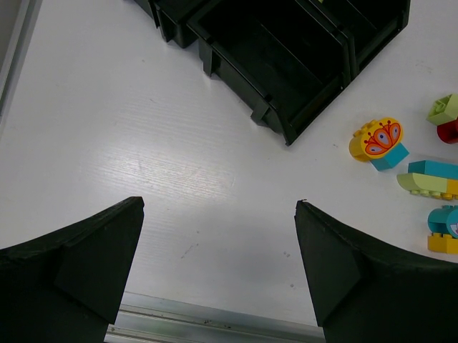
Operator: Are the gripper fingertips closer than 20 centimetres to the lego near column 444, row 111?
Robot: no
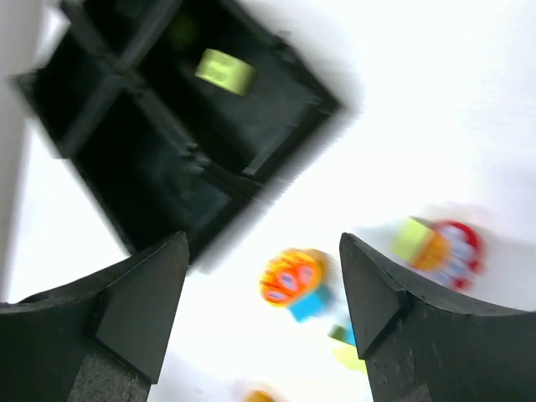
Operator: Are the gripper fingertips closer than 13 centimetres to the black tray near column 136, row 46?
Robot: no
